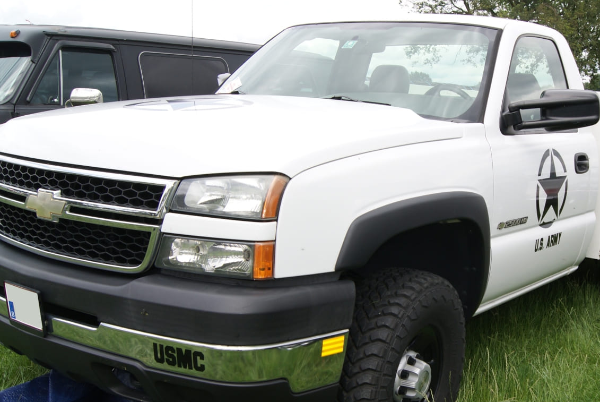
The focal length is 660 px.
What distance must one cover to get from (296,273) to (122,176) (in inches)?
24.2

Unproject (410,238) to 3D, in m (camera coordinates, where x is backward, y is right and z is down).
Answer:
(-2.63, 0.44, 0.15)

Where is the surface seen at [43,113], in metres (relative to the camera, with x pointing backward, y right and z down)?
(-2.76, -1.05, -0.36)

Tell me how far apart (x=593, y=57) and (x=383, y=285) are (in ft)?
121

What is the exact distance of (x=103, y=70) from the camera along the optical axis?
243 inches

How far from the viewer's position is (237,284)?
194cm

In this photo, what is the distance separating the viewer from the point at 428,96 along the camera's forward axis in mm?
3035

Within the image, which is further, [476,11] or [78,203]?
[476,11]

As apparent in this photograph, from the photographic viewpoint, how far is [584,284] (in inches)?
186

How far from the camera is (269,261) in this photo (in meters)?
1.92

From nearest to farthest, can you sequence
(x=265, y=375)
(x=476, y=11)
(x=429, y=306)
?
(x=265, y=375), (x=429, y=306), (x=476, y=11)

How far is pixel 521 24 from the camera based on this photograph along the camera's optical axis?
3.46 metres

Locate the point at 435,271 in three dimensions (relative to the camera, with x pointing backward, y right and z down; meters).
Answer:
(-2.92, 0.60, 0.31)

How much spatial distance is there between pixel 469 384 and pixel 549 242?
2.78 ft

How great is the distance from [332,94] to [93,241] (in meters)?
1.49

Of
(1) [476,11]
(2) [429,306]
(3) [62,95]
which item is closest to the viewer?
(2) [429,306]

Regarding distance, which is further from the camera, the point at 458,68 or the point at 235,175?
the point at 458,68

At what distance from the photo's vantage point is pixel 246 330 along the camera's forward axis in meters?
1.85

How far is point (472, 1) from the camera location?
116 feet

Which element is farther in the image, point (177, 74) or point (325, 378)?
point (177, 74)

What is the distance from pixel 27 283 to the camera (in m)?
2.22

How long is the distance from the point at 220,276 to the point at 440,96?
1552 mm

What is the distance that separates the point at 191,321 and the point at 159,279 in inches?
7.5
